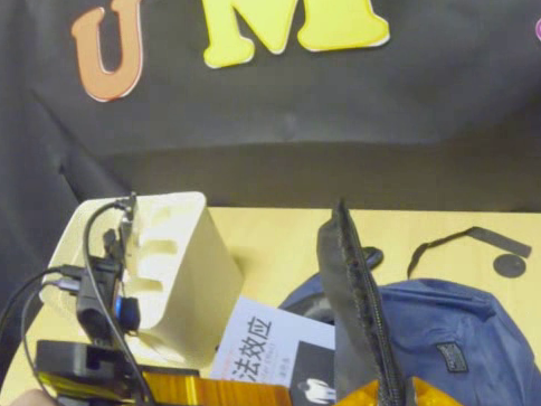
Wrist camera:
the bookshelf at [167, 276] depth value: 0.479 metres
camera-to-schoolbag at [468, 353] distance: 0.345 metres
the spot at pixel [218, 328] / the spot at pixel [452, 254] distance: 0.417 metres
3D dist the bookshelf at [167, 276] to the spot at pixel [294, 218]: 0.359 metres
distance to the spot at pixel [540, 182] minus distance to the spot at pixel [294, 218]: -0.284 metres
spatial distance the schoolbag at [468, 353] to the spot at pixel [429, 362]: 0.051 metres
